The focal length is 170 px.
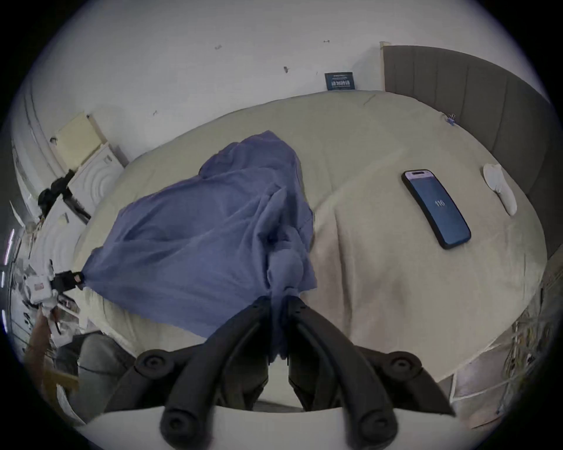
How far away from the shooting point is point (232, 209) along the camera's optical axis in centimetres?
25.3

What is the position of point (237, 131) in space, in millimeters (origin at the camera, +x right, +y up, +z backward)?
(-157, 336, -524)

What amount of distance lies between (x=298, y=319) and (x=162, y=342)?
0.24 meters

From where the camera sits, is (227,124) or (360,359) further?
(227,124)

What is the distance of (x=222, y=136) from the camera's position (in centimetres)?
53.4

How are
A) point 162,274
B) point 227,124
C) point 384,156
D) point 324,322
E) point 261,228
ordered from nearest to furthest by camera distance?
point 324,322 < point 261,228 < point 162,274 < point 384,156 < point 227,124

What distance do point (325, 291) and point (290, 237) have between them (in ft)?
0.23

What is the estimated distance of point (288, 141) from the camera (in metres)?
0.37

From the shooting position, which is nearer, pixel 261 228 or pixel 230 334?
pixel 230 334

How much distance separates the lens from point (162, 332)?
17.3 centimetres

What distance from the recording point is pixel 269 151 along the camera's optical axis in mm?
326

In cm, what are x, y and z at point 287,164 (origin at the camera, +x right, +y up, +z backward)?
(1.1, 10.9, -28.6)

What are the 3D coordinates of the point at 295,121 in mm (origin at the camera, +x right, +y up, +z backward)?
(43, 324, -455)

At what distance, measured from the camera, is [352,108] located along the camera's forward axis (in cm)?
45.0

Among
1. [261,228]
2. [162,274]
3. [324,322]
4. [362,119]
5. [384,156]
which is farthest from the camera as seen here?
[362,119]

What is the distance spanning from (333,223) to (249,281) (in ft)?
0.43

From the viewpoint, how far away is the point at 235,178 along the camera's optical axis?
0.944 ft

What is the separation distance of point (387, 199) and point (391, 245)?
7.8cm

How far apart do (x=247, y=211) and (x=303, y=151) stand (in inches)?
7.64

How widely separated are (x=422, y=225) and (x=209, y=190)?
1.159 feet

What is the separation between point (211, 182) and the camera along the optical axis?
0.974ft

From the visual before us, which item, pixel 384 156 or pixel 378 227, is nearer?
pixel 378 227

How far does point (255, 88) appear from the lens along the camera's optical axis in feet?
2.58
